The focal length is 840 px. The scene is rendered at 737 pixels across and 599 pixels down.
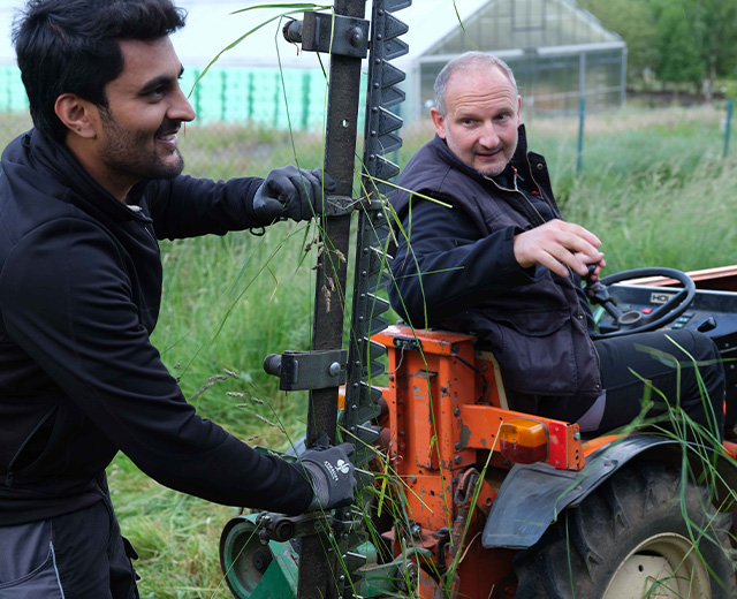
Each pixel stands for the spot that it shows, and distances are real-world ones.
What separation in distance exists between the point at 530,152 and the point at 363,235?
980 mm

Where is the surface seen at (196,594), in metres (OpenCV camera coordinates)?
(-0.68, 1.17, 3.35)

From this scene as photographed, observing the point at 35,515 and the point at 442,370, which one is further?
the point at 442,370

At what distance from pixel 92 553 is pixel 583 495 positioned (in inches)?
53.7

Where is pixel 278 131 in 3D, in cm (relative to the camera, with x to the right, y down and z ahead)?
(-105, -194, 978)

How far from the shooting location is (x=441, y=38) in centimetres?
1788

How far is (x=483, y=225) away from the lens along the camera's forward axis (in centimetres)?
268

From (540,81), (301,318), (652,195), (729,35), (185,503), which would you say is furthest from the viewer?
(729,35)

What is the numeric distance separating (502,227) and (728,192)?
19.3ft

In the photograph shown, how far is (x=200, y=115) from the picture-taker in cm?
1107

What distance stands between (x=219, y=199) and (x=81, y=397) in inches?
34.4

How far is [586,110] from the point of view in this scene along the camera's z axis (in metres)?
24.9

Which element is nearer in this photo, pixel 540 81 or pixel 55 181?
pixel 55 181

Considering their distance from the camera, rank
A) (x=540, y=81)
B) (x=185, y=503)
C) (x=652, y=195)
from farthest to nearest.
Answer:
1. (x=540, y=81)
2. (x=652, y=195)
3. (x=185, y=503)

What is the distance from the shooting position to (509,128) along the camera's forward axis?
2.92m

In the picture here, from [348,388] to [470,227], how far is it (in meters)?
0.70

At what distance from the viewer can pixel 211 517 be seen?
3879 mm

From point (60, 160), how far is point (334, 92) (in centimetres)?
69

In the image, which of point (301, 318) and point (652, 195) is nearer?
point (301, 318)

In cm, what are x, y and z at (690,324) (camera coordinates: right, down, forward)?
(134, 10, 352)

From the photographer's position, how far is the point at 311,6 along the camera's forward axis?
6.84 ft

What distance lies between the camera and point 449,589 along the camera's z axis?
2527 mm

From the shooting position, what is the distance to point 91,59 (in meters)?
1.80
